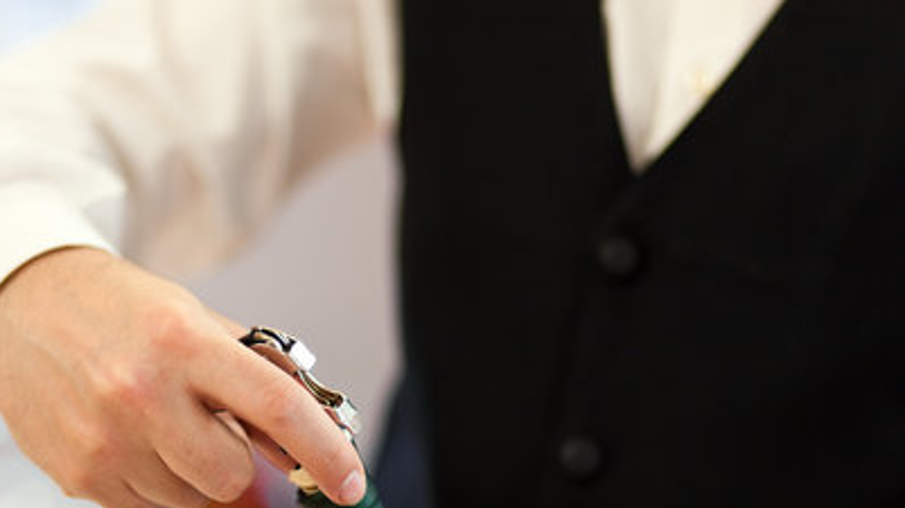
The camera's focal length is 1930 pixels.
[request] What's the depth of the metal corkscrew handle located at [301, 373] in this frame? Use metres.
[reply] 0.798 m
